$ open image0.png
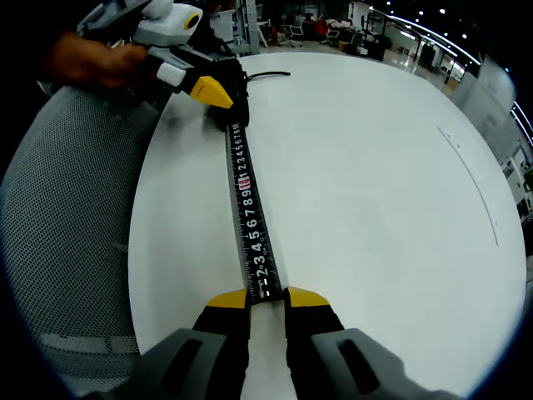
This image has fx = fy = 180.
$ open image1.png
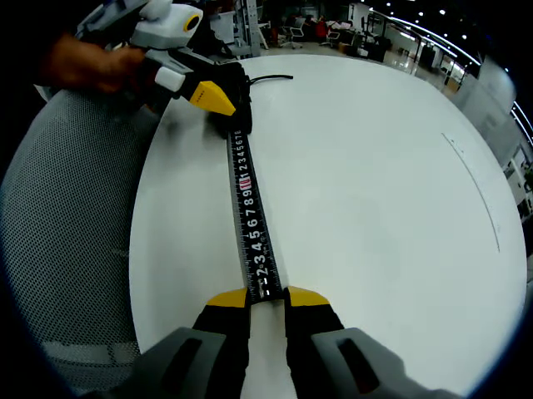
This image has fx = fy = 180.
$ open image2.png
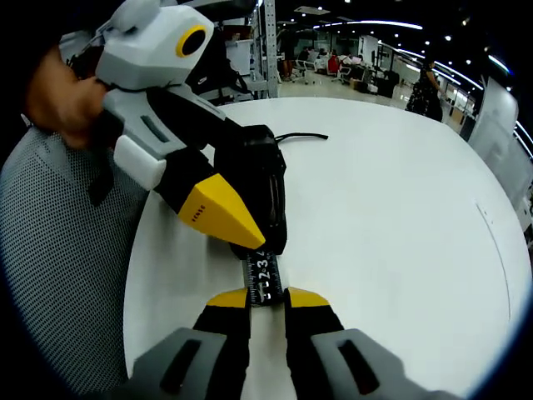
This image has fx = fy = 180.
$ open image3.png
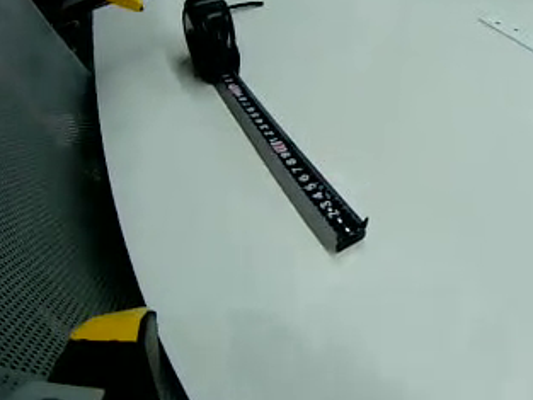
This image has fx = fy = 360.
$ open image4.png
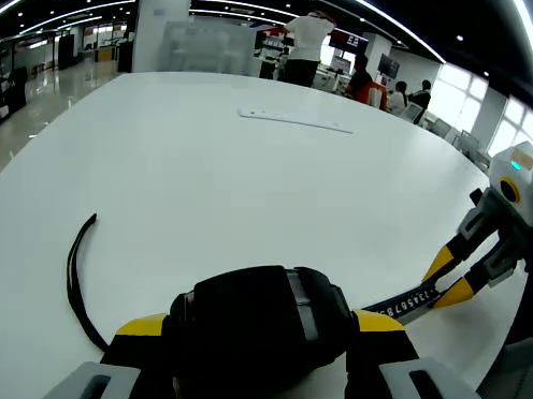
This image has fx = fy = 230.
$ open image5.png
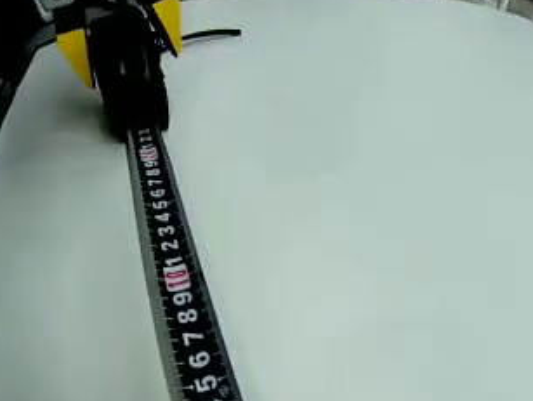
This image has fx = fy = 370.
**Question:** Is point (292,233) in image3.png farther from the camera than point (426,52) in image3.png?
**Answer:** no

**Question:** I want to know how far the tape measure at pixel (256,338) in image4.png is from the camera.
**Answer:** 2.9 inches

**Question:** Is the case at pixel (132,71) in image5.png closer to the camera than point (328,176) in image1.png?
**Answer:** no

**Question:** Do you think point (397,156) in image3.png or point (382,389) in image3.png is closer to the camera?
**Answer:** point (382,389) in image3.png

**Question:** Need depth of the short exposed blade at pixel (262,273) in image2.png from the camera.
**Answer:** 4.6 inches

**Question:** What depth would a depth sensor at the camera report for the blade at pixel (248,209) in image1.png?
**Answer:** 5.6 inches

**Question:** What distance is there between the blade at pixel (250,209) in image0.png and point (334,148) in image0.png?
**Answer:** 5.1 inches

